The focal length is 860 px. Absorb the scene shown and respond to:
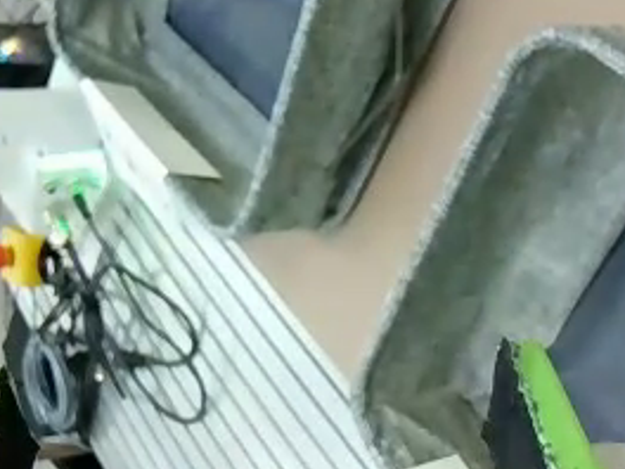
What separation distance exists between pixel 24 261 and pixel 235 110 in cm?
62.8

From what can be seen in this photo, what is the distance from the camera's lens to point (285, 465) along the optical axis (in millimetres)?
809

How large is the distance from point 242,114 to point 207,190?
0.09 m

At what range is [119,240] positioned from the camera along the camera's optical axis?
1010mm

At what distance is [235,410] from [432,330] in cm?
47.8

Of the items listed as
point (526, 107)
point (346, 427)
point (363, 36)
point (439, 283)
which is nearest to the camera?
point (526, 107)

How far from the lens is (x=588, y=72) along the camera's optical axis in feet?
1.10

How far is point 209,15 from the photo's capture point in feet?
2.04

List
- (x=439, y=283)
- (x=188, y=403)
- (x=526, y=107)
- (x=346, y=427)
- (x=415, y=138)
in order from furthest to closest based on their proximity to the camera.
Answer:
(x=188, y=403)
(x=346, y=427)
(x=415, y=138)
(x=439, y=283)
(x=526, y=107)

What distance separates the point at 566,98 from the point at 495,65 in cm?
10.4

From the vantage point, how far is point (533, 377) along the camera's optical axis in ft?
0.41

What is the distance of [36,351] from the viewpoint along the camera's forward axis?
1.12 metres

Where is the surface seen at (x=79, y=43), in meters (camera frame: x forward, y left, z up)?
(0.637, 0.178, 0.146)

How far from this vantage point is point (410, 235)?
0.50 metres

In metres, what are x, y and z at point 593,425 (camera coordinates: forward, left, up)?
(0.405, -0.138, -0.094)

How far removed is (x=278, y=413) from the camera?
2.661 feet

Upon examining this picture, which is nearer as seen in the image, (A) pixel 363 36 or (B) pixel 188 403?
(A) pixel 363 36

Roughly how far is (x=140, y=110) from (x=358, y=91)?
7.72 inches

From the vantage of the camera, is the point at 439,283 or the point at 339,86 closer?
the point at 439,283

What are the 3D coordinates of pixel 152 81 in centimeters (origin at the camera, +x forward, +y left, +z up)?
(64.0, 12.0, 11.5)

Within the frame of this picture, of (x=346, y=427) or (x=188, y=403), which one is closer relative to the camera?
(x=346, y=427)

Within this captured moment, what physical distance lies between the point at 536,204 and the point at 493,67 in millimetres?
91

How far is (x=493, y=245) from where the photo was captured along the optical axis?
1.311 ft
